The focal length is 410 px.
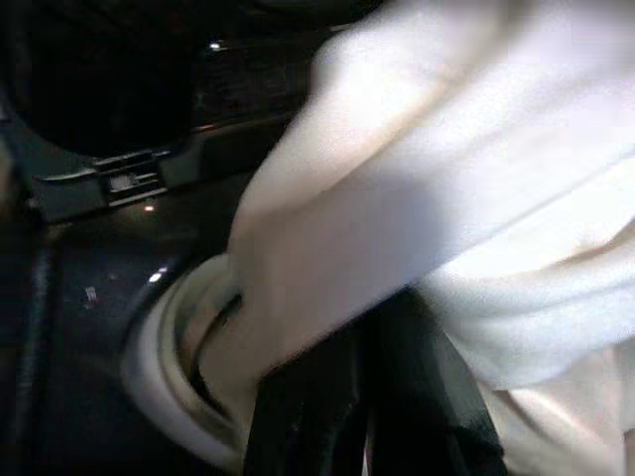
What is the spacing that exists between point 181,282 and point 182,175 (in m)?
0.100

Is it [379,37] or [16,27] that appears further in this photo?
[16,27]

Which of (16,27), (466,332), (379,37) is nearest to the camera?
(466,332)

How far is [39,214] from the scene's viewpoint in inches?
13.14

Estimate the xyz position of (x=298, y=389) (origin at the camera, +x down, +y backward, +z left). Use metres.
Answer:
(0.023, -0.061, 0.004)

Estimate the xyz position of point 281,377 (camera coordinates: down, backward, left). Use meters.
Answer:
(0.022, -0.064, 0.006)

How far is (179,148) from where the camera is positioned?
35.7 cm

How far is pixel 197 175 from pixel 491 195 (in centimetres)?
34.7

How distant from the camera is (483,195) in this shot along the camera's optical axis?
70 millimetres

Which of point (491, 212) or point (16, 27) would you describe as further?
point (16, 27)

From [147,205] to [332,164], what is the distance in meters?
0.324

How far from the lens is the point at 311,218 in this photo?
0.265 feet

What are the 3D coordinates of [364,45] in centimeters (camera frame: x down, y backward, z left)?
(-5.2, -10.6, -1.1)

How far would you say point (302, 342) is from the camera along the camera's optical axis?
6.7 centimetres

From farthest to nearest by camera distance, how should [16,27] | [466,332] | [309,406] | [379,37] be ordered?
[16,27] > [379,37] > [466,332] > [309,406]

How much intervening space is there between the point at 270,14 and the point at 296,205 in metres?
0.289

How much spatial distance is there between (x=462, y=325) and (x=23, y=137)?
344 millimetres

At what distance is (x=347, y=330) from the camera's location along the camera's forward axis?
0.215 feet

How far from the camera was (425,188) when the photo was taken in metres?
0.070

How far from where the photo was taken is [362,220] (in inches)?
2.82

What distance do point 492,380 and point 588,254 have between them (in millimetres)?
32

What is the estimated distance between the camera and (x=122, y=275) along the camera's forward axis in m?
0.356
